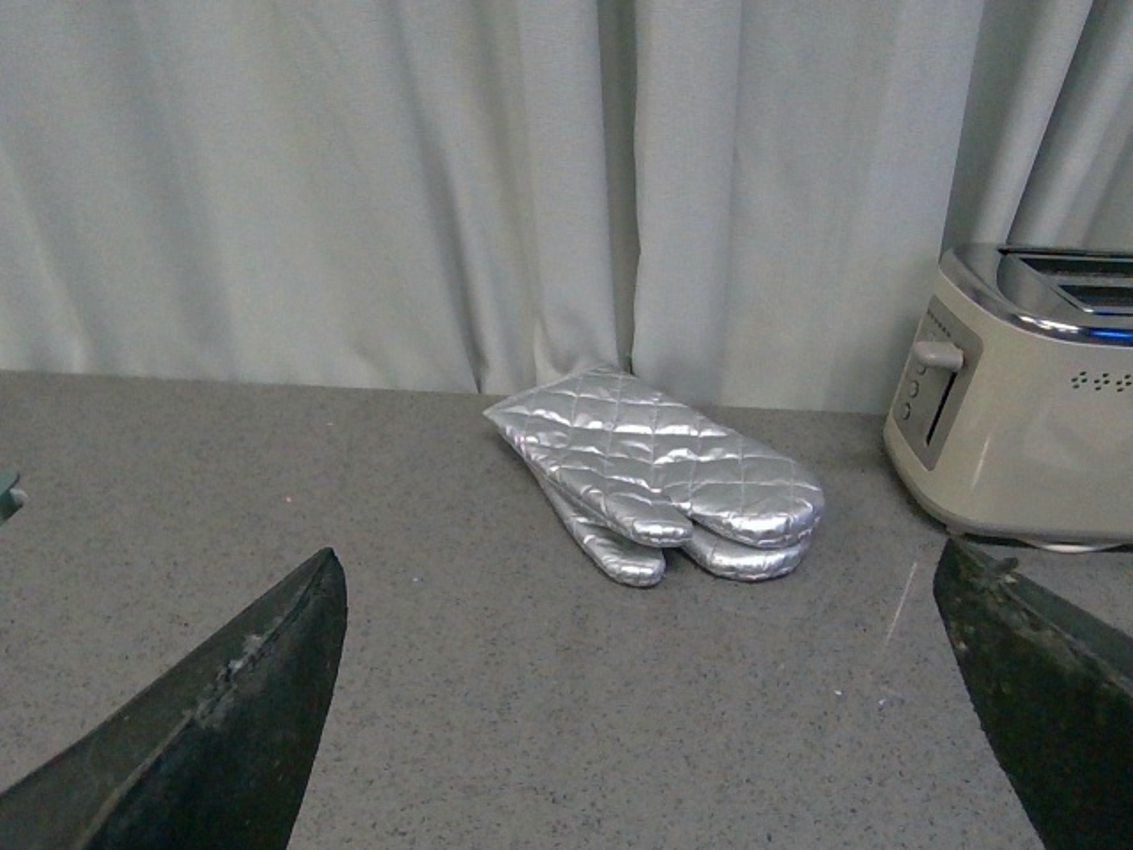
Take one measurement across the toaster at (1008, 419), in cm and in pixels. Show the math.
True size: about 22.2 cm
Opposite edges: (1008, 247), (1008, 537)
Size in pixels = 537 - 247 = 290 px
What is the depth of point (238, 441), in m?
0.625
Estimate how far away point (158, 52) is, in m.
0.560
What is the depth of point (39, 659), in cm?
42.3
